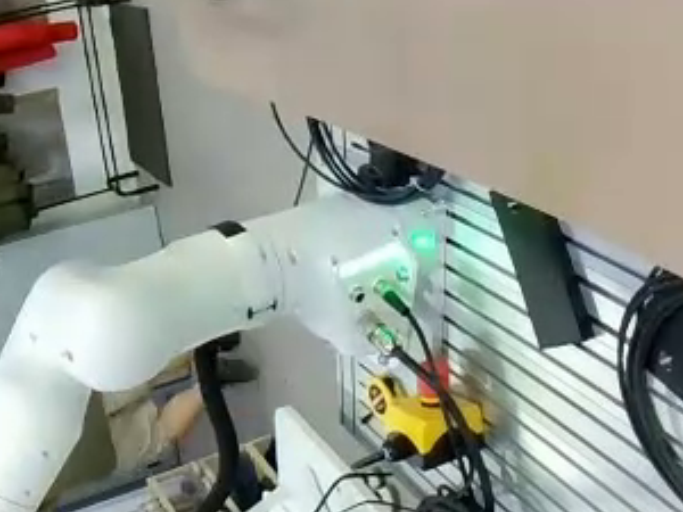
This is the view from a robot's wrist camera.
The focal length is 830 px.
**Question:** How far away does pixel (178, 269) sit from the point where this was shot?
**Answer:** Around 76.2 centimetres.

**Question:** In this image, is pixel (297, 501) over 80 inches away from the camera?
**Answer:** Nope.

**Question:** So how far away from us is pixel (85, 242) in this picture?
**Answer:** Around 378.9 centimetres.

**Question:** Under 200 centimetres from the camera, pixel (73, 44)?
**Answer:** Nope.

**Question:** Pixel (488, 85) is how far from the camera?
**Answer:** Around 49.4 centimetres.

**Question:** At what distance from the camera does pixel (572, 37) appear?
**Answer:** Around 42.5 centimetres.

